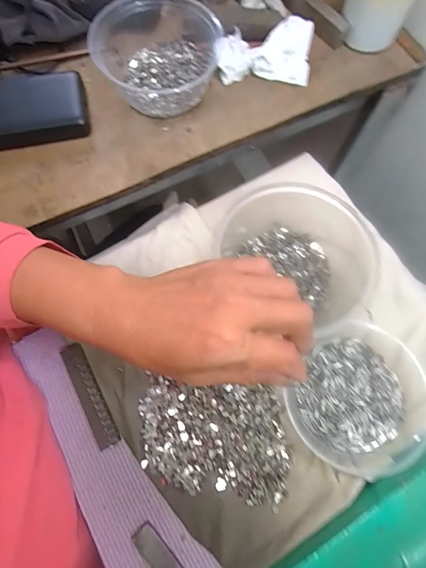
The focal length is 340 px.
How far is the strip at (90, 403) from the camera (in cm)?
31.4
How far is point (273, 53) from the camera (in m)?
0.372
